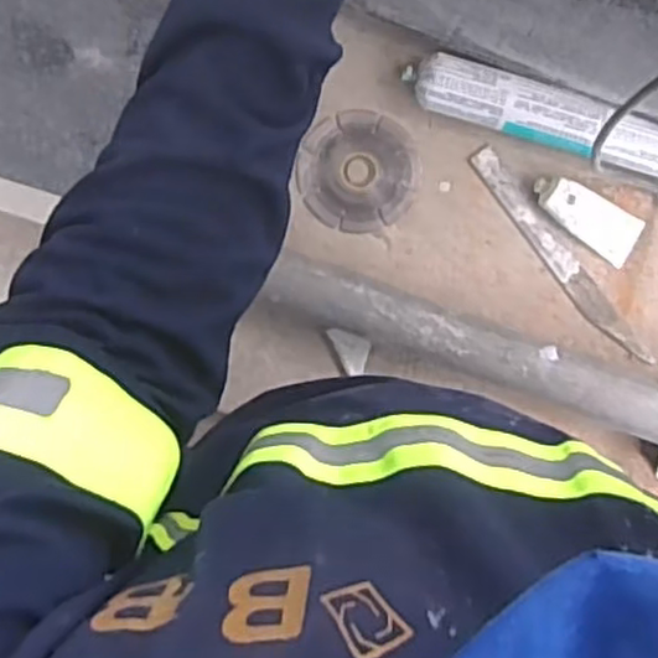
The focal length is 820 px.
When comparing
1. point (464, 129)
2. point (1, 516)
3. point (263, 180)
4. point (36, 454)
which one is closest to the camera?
point (1, 516)

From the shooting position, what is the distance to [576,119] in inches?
25.72

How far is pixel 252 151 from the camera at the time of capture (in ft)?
1.12

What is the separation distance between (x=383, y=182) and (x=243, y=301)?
348mm

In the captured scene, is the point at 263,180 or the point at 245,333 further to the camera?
the point at 245,333

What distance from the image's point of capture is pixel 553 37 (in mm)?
613

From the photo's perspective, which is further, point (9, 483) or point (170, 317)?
point (170, 317)

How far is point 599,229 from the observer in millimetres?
692

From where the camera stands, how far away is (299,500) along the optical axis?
313 mm

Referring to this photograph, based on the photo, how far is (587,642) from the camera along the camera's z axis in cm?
20.5

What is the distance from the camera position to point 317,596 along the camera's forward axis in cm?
25.4

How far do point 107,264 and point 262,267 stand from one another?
74 millimetres

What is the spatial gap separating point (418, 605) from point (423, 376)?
0.45 m

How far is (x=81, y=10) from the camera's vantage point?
0.66 meters

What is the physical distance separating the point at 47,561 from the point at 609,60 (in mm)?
543

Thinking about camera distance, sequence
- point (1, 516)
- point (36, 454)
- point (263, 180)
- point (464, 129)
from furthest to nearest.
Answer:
point (464, 129)
point (263, 180)
point (36, 454)
point (1, 516)

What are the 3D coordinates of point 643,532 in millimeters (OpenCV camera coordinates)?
(111, 69, 303)

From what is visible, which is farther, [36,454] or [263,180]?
[263,180]

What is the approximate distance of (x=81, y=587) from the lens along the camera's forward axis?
26.9 centimetres

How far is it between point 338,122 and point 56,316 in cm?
42.0

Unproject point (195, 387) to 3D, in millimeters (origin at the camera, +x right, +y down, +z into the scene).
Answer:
(-59, 23, 381)

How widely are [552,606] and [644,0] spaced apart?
0.49 meters

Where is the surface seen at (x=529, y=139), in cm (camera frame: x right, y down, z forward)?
(17.5, -16.5, 69.0)
